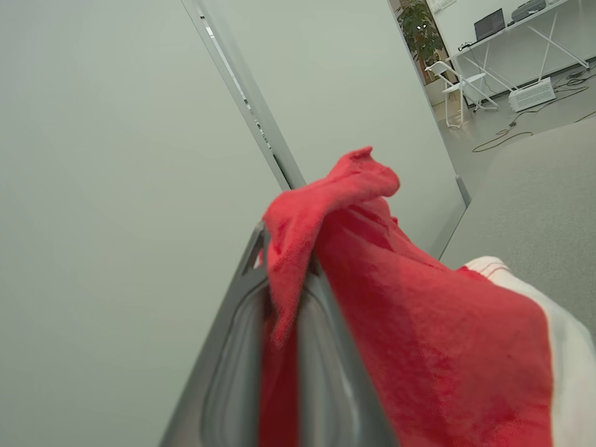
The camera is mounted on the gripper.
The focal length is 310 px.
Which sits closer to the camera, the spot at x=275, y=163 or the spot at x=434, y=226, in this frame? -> spot at x=275, y=163
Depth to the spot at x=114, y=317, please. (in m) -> 0.45
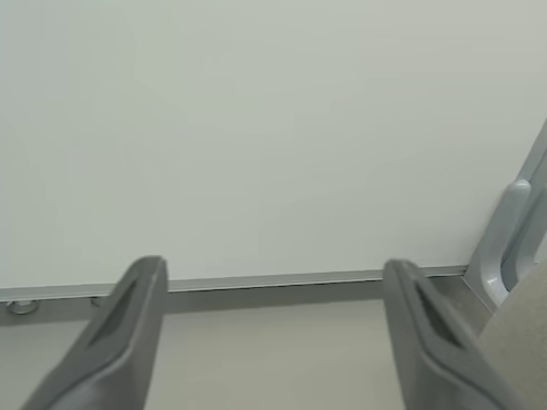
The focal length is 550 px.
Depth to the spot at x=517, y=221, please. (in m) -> 0.83
